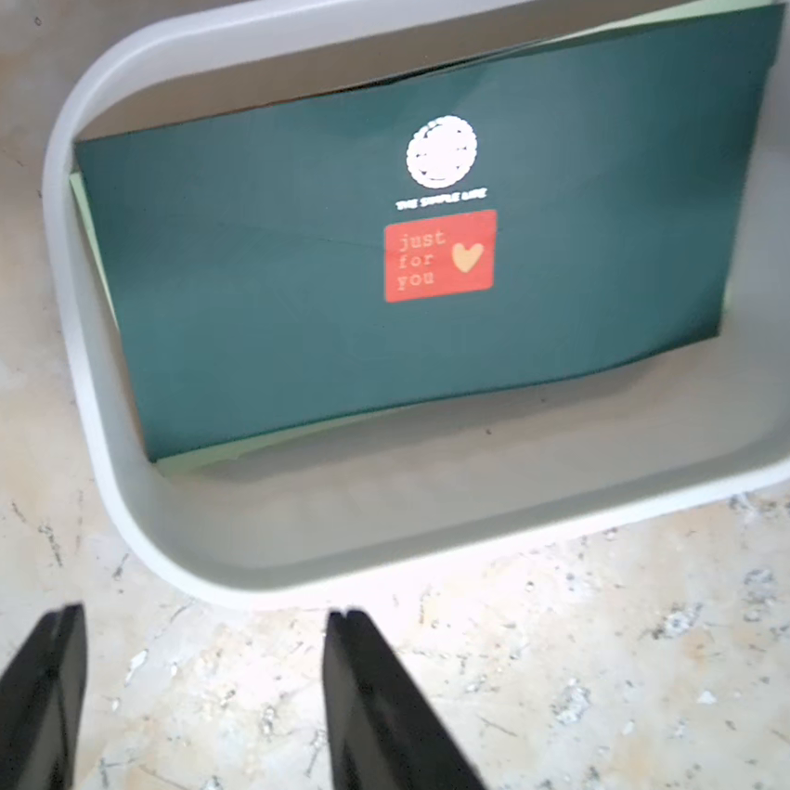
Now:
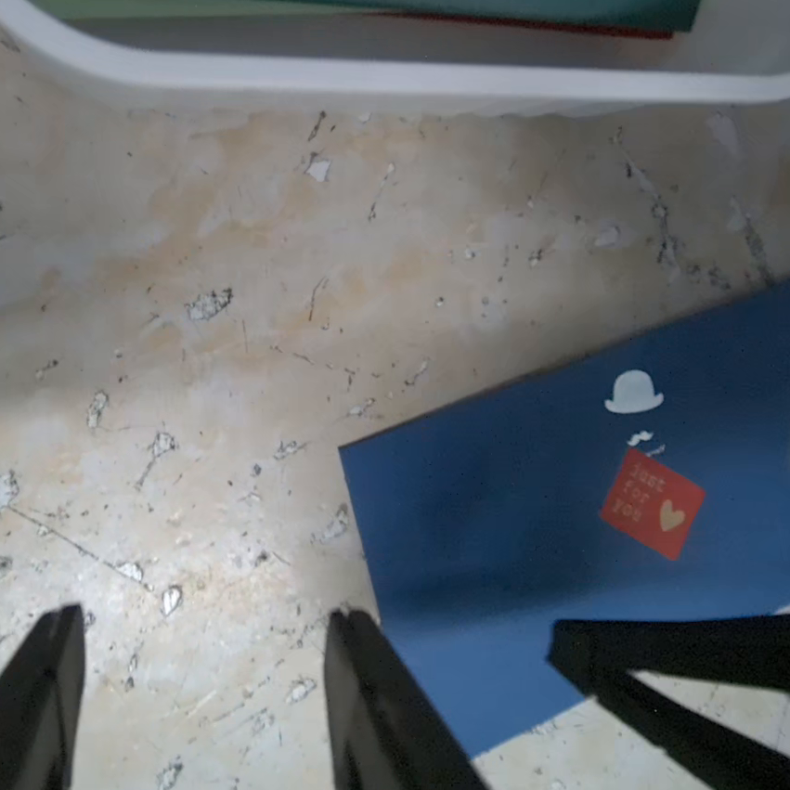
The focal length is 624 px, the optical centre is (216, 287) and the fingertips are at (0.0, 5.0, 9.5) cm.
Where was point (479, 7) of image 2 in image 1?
[518, 380]
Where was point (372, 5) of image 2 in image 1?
[428, 400]
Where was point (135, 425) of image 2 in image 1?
[298, 728]
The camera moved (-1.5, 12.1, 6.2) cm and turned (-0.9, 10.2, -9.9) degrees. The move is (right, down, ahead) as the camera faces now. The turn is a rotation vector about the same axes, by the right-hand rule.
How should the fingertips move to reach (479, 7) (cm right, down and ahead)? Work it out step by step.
Same point in image 1: (518, 380)
Lens distortion: small
Without the rotation = (518, 380) rotated by (0.9, -10.2, 9.9) degrees = (373, 402)
Disparity in y = 402 − 7 = 395 px
Pixels from centre = 402 − 287 = 115 px
Depth = (focal length × move down − pixels from centre × move ahead) ÷ disparity = (624 × 12.1 − 115 × 6.2) ÷ 395 = (7550.4 − 713) ÷ 395 = 6837.4 ÷ 395 = 17.3 cm
Right of the camera ≈ 7.3 cm
Down from the camera ≈ -7.3 cm
From the fingertips = (right, down, depth) − fingertips = (7.3, -7.3, 17.3) − (0.0, 5.0, 9.5) = (7.3, -12.3, 7.8) cm
Between the fingers? no
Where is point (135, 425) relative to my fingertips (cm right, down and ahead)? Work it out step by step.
Same point in image 1: (298, 728)
Lens distortion: small, but non-square pixels can throw off triangulation
Depth by eye ≈ 18.6 cm
Right of the camera ≈ -2.4 cm
Down from the camera ≈ 3.9 cm
From the fingertips = (right, down, depth) − fingertips = (-2.4, 3.9, 18.6) − (0.0, 5.0, 9.5) = (-2.4, -1.1, 9.1) cm
Between the fingers? no
